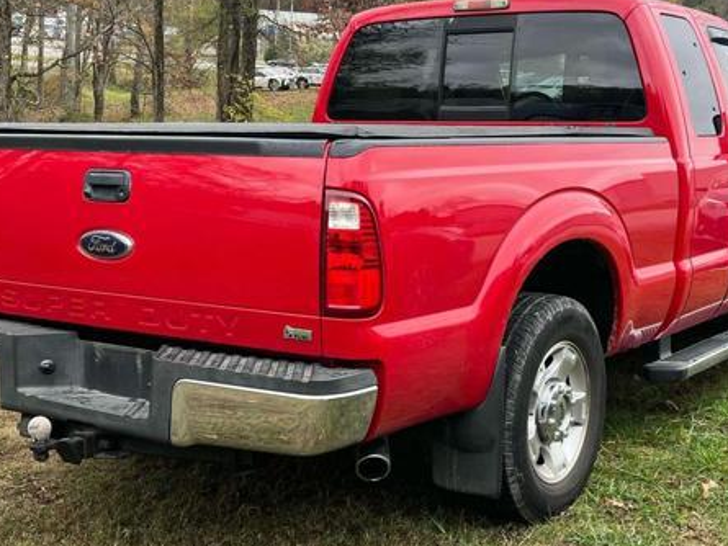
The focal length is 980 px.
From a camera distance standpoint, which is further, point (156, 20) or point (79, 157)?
point (156, 20)

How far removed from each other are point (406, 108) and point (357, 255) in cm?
239

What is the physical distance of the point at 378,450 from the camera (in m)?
3.16

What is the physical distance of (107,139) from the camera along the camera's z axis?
126 inches

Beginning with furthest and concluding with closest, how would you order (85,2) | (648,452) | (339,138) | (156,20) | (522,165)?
(85,2), (156,20), (648,452), (522,165), (339,138)

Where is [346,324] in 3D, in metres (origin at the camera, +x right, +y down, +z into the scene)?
(-0.05, 0.15, 2.85)

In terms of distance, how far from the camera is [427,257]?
118 inches

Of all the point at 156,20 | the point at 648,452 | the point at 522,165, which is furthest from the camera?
the point at 156,20

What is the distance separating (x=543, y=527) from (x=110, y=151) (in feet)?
6.82

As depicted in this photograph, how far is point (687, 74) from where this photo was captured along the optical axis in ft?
15.4

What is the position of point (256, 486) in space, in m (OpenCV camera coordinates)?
(-0.45, 0.90, 4.16)

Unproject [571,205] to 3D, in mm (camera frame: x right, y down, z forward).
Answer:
(773, -253, 3618)

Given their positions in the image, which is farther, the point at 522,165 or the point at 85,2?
the point at 85,2

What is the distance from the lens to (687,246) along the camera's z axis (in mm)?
4442

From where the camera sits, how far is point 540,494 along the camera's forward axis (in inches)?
142

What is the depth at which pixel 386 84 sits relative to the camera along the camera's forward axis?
5166 millimetres

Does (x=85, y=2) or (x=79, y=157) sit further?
(x=85, y=2)

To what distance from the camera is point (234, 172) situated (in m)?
2.96

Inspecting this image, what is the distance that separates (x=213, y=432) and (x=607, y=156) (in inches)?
76.5

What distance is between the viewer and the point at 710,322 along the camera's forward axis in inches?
249

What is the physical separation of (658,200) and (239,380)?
86.5 inches

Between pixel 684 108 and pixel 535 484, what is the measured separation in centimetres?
198

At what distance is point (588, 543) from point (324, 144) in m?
1.80
